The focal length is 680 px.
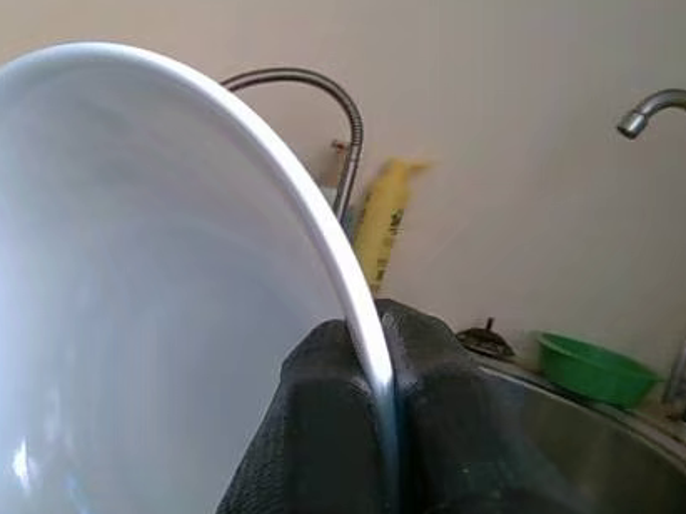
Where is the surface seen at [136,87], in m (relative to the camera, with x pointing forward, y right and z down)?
(0.112, -0.034, -0.028)

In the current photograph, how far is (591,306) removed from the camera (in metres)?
0.842

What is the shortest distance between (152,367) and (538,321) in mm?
762

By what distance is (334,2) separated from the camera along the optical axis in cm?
87.4

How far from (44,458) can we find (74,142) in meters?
0.075

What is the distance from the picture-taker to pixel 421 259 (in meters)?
0.868

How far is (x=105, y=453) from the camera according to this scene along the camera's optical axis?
15.1 centimetres

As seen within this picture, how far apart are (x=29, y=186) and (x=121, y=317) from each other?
34 mm

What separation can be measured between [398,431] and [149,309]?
0.090m

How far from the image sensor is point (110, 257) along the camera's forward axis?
147 mm

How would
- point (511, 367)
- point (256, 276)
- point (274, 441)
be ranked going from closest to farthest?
point (274, 441) → point (256, 276) → point (511, 367)

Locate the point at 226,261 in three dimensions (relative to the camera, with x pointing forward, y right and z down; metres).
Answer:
(0.133, -0.023, 0.001)

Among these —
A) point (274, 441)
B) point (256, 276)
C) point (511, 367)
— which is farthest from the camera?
point (511, 367)

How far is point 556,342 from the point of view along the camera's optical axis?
2.736ft

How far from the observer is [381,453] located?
66 mm

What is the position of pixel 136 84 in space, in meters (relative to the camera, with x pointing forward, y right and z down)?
(0.110, -0.034, -0.028)

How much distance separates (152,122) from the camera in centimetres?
12.0

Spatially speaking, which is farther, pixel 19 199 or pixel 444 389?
pixel 19 199

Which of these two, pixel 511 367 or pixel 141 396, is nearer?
pixel 141 396

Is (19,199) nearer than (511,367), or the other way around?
(19,199)

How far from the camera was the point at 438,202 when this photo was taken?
862 millimetres

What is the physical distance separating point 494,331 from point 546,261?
108mm

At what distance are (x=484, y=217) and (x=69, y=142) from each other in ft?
2.489
